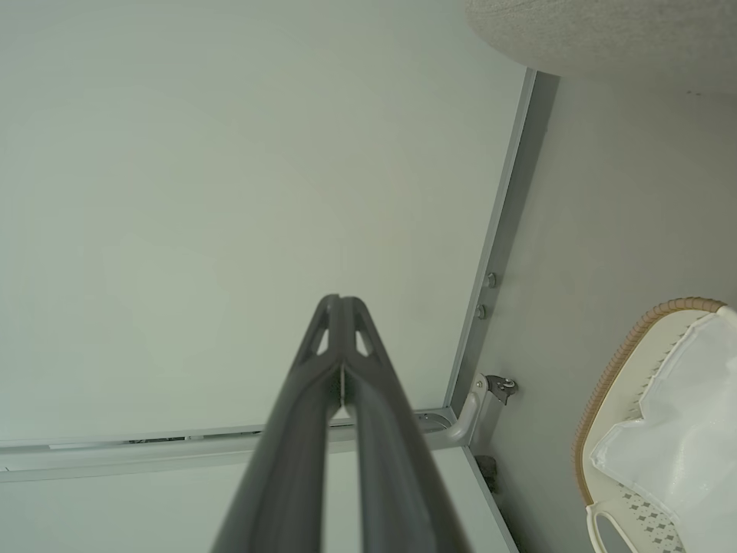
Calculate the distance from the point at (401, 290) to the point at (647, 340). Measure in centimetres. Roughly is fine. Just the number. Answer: 47
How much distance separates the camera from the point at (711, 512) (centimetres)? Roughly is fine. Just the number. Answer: 40
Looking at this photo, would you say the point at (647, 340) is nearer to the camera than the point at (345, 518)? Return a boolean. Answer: True
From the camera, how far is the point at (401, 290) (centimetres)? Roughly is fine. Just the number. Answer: 81
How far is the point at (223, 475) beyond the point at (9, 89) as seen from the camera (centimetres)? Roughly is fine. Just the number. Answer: 34
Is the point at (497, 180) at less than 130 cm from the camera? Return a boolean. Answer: True
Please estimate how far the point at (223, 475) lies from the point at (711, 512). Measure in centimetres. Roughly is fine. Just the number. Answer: 82
